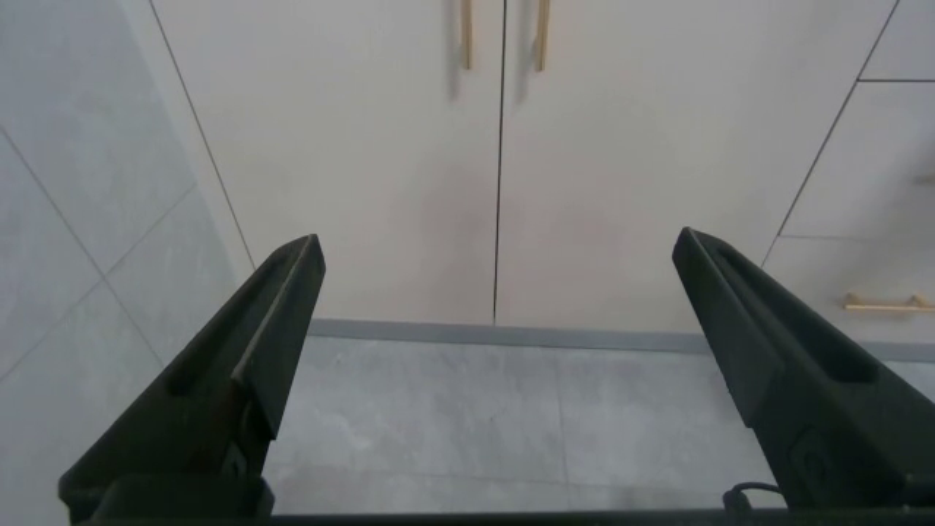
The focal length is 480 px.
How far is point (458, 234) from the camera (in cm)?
74.4
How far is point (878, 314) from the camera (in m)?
0.828
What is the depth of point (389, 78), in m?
0.583
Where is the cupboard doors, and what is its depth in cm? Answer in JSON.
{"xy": [351, 161], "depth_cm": 66.3}
